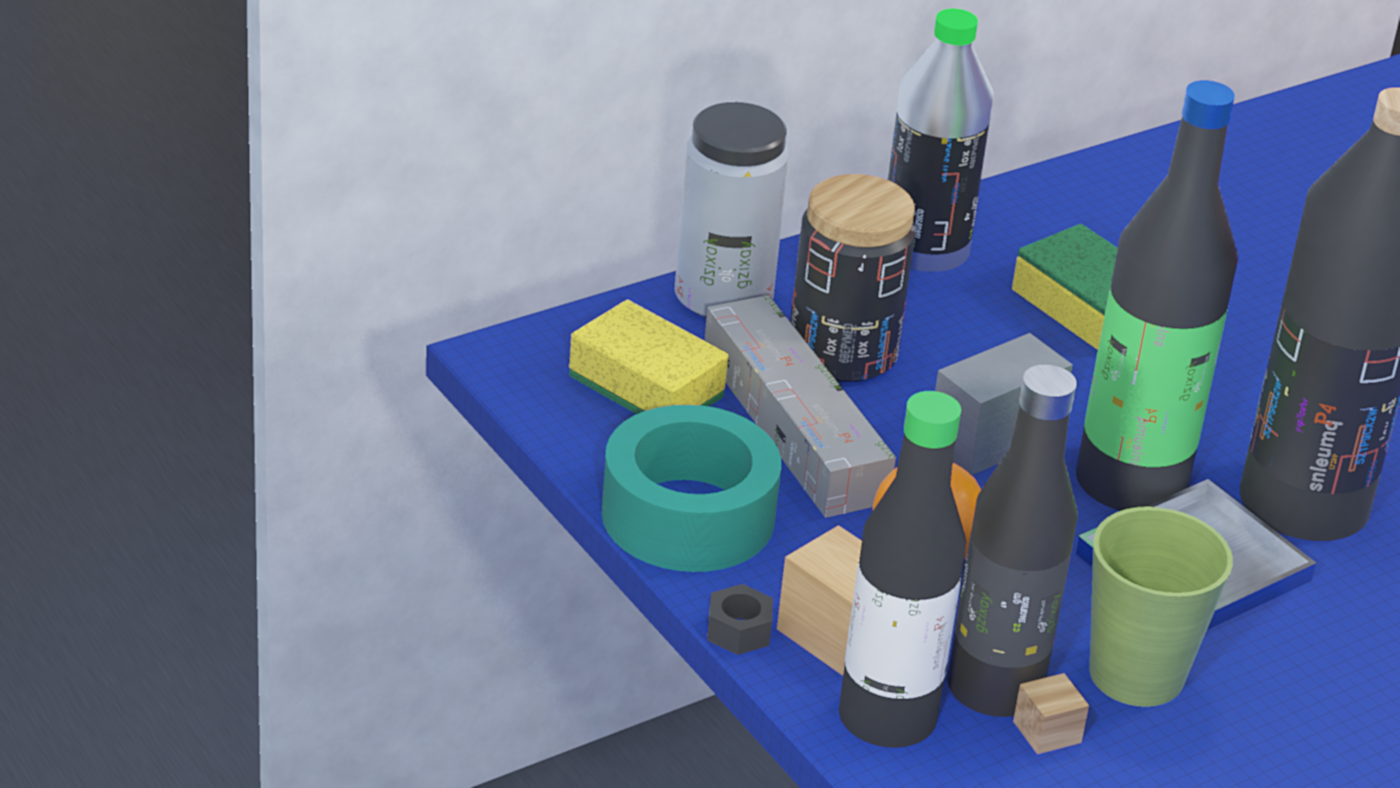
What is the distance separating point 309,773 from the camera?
8.573 feet

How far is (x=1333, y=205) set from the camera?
6.064ft

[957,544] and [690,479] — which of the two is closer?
[957,544]

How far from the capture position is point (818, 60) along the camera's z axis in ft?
8.14

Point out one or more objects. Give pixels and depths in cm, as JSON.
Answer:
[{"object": "cube", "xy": [1050, 713], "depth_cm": 177.3}, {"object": "cup", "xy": [1145, 622], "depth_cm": 177.9}]

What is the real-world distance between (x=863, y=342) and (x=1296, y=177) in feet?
1.56

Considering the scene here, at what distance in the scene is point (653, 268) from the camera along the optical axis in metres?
2.51

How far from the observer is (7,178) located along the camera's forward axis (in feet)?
11.48

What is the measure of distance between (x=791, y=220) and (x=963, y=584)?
828mm

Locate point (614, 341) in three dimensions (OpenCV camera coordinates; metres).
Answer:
(-0.058, -0.036, 2.033)

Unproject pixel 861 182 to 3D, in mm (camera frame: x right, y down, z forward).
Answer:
(110, -144, 2047)

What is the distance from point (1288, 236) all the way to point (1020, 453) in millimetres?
633

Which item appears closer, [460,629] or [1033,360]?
[1033,360]

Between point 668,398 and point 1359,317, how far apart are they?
1.492 feet

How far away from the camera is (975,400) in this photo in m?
1.97

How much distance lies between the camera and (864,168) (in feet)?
8.48

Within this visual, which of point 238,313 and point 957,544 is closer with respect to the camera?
point 957,544

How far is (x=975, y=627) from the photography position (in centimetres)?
178.2
